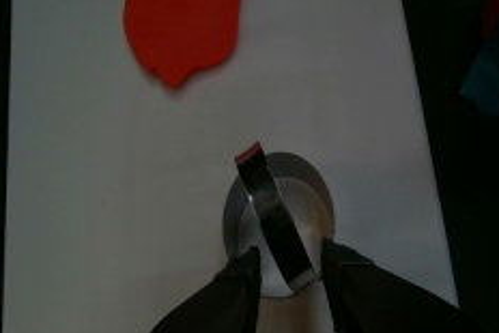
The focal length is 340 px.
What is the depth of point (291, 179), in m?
0.187
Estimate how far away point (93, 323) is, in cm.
20.3
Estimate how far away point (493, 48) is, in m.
0.197
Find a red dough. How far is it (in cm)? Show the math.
Pixel: (181, 5)
Opposite edges: (125, 16), (237, 16)
Size in the image = 237 - 125 = 112 px
Physical size ≈ 7.8 cm
Distance = focal length * physical size / size in the image = 340 * 7.8 / 112 = 23.7 cm
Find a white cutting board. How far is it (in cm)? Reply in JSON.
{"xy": [119, 181], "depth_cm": 21.5}
